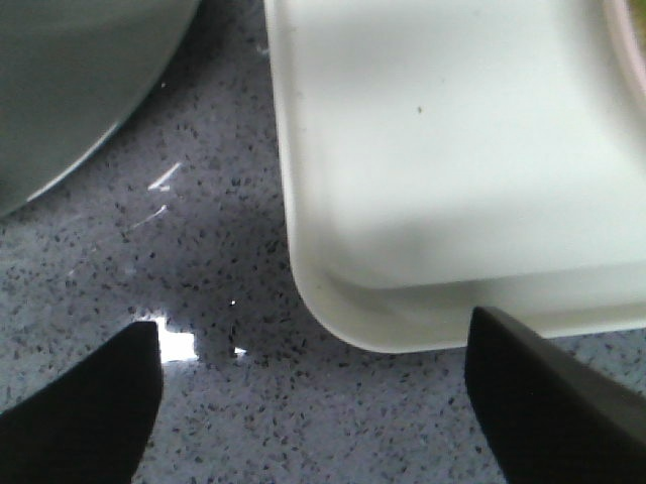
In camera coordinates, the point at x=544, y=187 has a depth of 177 millimetres.
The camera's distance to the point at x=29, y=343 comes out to 181 millimetres.
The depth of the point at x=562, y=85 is 177 millimetres.
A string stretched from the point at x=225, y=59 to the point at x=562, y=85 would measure 120 millimetres.
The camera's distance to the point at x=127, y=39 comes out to 153 millimetres.
